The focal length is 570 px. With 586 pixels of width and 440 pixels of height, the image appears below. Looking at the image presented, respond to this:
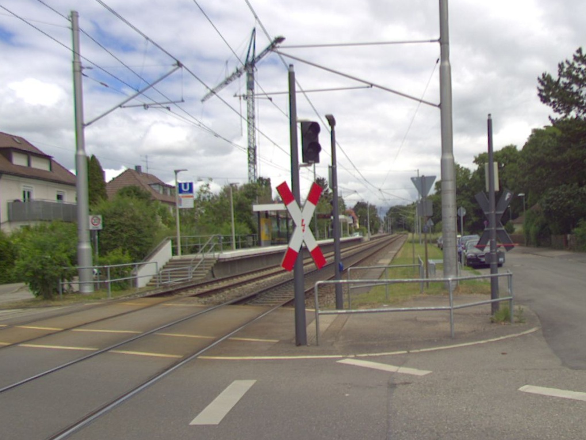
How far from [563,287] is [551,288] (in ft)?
1.43

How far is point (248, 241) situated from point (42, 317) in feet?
87.3

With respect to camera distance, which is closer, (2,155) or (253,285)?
(253,285)

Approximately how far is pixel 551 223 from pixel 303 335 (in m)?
37.5

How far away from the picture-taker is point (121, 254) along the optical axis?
24.7 meters

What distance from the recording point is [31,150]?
52.7m

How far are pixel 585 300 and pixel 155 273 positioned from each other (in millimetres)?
18476

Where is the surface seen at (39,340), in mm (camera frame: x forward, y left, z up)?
(10408, 4242, -2012)

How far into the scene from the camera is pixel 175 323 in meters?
11.5

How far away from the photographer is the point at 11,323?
13.0 meters

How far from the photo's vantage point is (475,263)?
27835 millimetres

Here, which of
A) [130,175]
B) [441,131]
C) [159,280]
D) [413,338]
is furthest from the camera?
[130,175]

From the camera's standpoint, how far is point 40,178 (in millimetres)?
47594

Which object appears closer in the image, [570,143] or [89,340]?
[89,340]

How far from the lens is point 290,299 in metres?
17.5

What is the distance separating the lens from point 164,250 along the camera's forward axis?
89.7ft

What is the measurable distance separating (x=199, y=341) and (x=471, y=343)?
4.23 meters

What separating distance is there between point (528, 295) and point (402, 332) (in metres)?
8.08

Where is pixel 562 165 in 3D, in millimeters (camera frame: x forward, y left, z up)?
(40703, -20111, 4063)

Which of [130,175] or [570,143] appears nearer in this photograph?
[570,143]

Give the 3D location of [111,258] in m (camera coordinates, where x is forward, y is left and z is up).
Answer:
(21.08, 6.20, -1.34)

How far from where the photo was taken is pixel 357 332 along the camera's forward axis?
9.53 meters

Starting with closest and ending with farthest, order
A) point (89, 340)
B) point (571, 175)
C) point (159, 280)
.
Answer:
point (89, 340) → point (159, 280) → point (571, 175)
